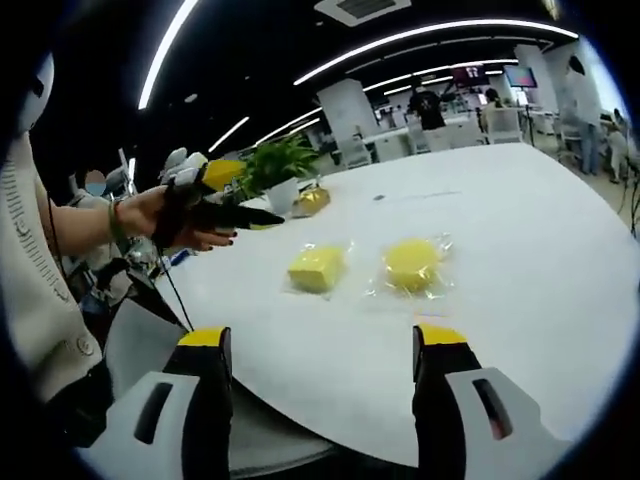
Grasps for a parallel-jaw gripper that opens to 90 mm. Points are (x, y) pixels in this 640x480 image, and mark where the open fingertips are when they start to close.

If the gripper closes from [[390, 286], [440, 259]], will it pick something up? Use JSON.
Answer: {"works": true}

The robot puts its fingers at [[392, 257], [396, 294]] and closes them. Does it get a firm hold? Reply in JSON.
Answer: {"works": true}

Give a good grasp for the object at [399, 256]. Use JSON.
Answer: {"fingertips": [[385, 275], [441, 263]]}

